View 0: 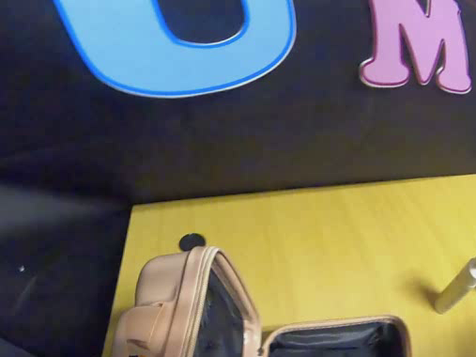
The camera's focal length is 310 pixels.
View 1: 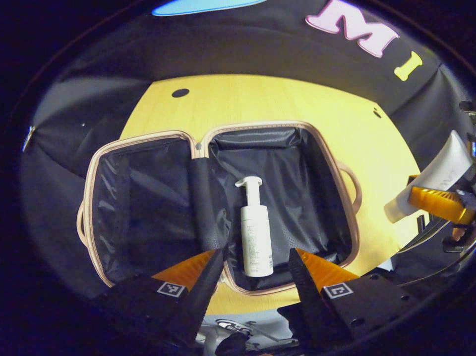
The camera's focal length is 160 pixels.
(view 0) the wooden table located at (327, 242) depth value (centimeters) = 59.0
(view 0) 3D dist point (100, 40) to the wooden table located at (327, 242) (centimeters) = 55.1
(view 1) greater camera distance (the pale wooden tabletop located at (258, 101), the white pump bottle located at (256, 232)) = pale wooden tabletop
